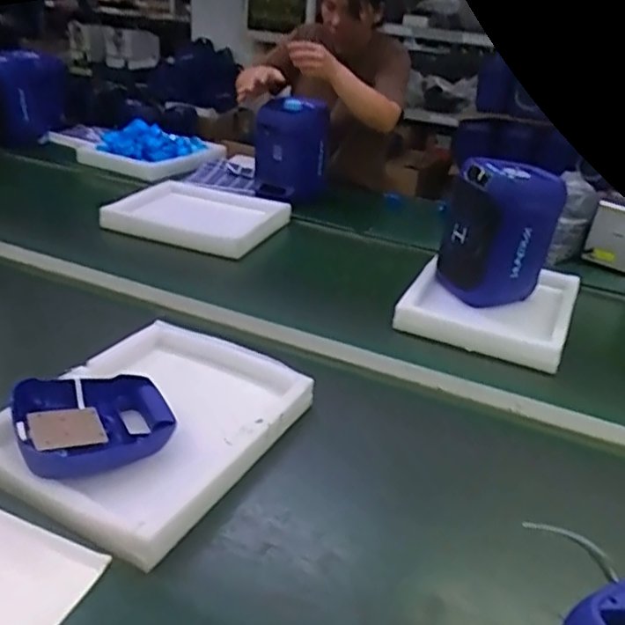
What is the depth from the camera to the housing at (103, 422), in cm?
78.8
